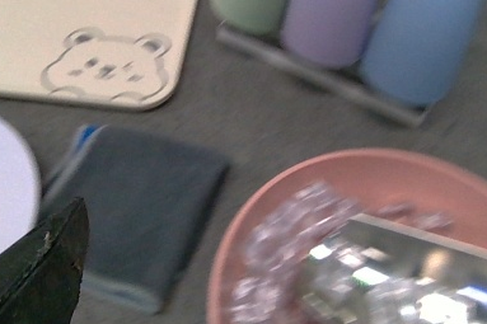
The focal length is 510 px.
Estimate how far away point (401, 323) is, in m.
0.261
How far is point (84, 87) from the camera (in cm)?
47.3
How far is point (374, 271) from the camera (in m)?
0.277
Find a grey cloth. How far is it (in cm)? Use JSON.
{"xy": [148, 187], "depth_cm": 37.8}
